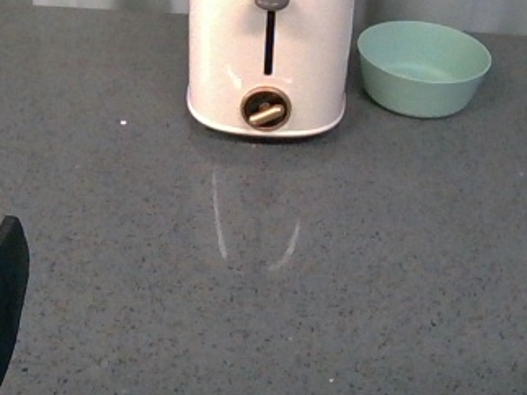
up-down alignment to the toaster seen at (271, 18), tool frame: Down by 4 in.
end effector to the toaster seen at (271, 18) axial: 14 in.
